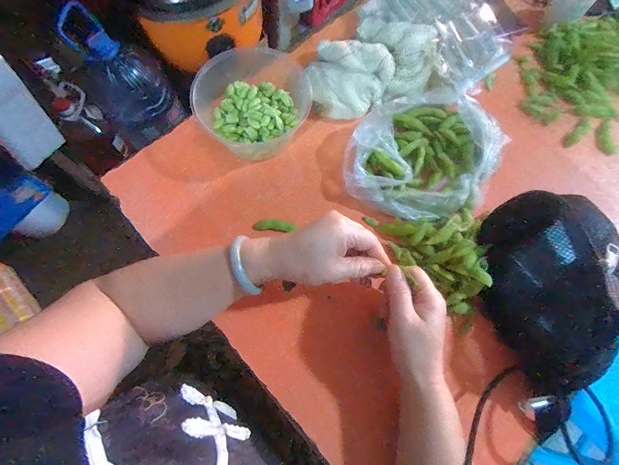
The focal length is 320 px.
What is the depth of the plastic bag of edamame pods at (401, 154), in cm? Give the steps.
Endpoints: (345, 155), (501, 155)
Real size ≈ 20.3 cm
Apparent size = 501 - 345 = 156 px
Depth = focal length · real size / apparent size = 320 · 20.3 / 156 = 41.6 cm
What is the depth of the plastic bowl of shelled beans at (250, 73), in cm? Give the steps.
Endpoints: (190, 100), (312, 100)
Real size ≈ 17.1 cm
Apparent size = 312 - 190 = 122 px
Depth = focal length · real size / apparent size = 320 · 17.1 / 122 = 44.9 cm
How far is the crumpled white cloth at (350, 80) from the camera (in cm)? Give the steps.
Endpoints: (304, 70), (395, 70)
Real size ≈ 12.7 cm
Apparent size = 395 - 304 = 91 px
Depth = focal length · real size / apparent size = 320 · 12.7 / 91 = 44.7 cm
